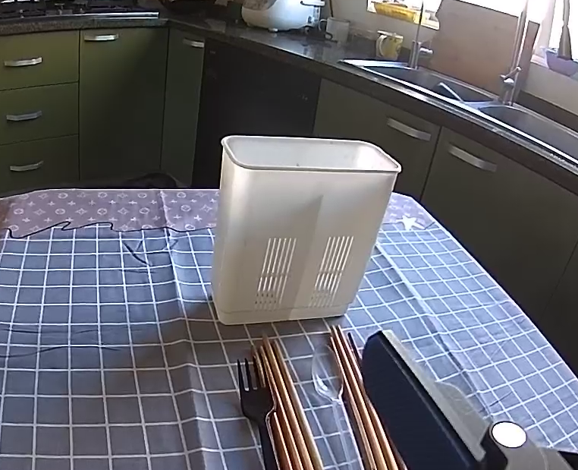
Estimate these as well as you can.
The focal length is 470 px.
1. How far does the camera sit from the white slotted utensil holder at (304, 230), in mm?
about 379 mm
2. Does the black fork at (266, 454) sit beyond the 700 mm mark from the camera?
no
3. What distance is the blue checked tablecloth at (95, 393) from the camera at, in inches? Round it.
about 12 in
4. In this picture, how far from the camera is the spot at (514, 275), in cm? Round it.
about 97 cm
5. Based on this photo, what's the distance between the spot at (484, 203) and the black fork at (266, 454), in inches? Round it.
about 34 in
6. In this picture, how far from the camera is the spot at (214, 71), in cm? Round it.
about 164 cm
